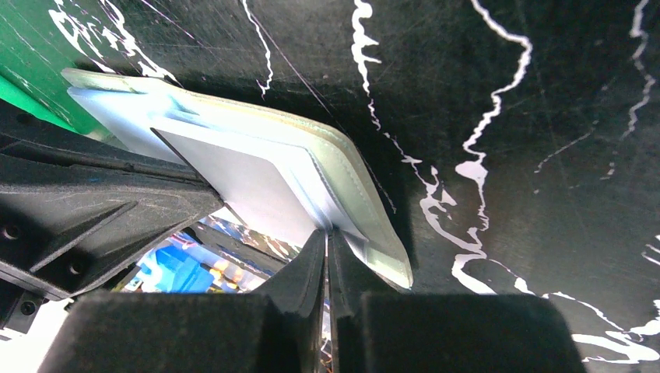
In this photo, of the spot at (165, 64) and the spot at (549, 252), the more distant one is the spot at (165, 64).
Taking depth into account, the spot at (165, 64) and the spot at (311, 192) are 6.3 cm apart.
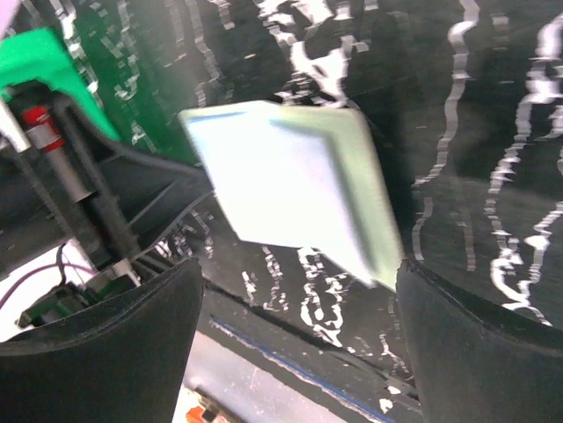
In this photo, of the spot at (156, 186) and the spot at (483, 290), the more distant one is the spot at (156, 186).
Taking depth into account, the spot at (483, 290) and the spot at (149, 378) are 17.3 cm apart.
